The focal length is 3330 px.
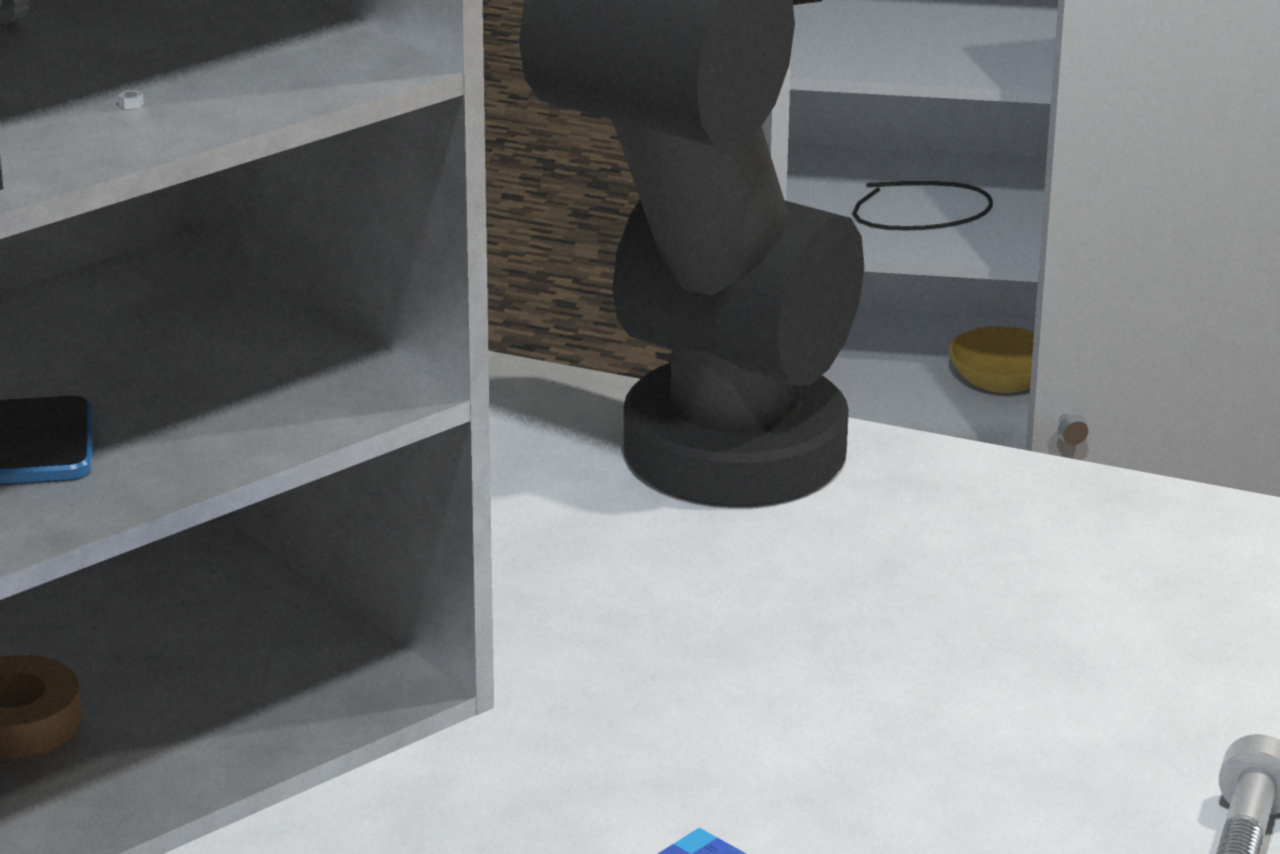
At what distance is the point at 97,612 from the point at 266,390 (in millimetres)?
214

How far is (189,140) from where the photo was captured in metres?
1.470

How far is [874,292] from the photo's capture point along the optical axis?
3.324 metres

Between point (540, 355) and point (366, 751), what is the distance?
236.0 centimetres

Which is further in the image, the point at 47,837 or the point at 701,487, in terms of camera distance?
the point at 701,487

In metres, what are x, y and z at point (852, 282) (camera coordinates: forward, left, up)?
(1.901, -0.121, 0.082)

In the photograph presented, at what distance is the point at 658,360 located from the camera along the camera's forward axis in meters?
4.007

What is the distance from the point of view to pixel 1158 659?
5.783 ft

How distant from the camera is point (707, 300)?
1854 mm

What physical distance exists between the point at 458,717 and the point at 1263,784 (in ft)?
1.330

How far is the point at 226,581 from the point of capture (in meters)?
1.803

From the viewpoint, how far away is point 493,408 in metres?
2.000

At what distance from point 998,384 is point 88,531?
1.742 m

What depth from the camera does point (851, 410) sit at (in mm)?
3148

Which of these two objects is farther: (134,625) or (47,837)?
(134,625)

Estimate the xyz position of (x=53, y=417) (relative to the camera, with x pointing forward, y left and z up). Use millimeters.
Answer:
(1588, 279, 5)
